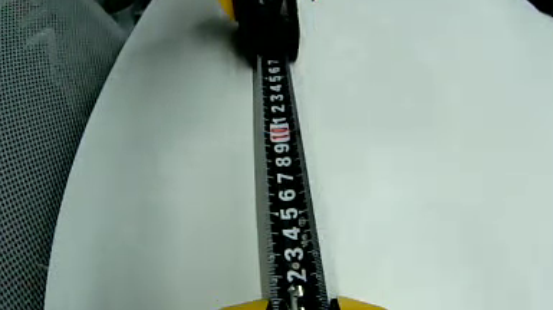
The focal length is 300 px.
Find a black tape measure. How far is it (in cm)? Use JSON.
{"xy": [296, 290], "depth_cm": 11.7}
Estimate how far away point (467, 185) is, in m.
0.16
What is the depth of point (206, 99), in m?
0.21
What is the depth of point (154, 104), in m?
0.21
